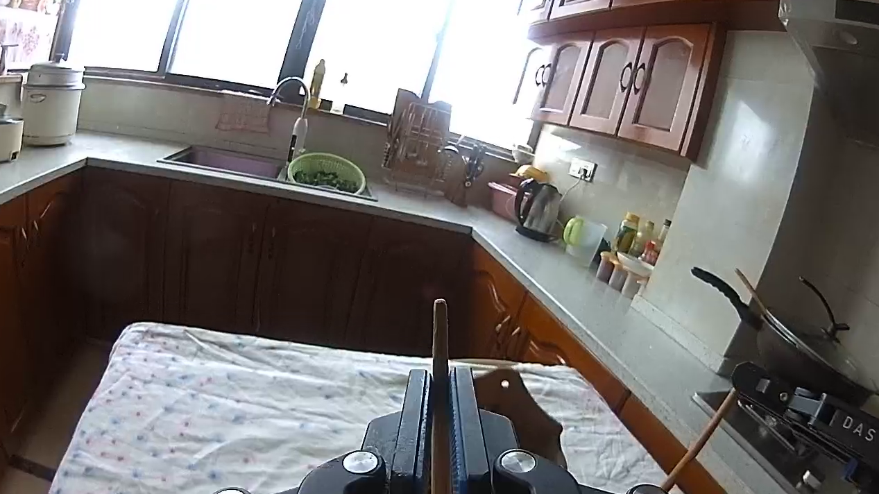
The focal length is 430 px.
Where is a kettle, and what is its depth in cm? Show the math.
Location: (538, 198)
Endpoints: (514, 205), (558, 213)
Size in the image = √((558 - 514)² + (213 - 205)²) = 45 px
Real size ≈ 18.1 cm
Depth = focal length × real size / size in the image = 430 × 18.1 / 45 = 173.0 cm
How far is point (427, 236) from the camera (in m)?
1.498
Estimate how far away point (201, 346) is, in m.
0.534
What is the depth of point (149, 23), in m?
1.489
